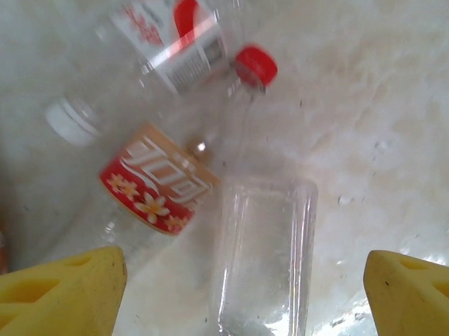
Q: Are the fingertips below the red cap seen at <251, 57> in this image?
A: Yes.
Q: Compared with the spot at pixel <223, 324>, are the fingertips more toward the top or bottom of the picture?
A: Top.
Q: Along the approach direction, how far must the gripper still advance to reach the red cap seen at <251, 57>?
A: Approx. 13.3 centimetres.
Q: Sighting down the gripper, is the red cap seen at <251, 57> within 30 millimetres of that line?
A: No
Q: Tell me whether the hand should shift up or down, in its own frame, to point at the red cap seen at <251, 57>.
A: Up.
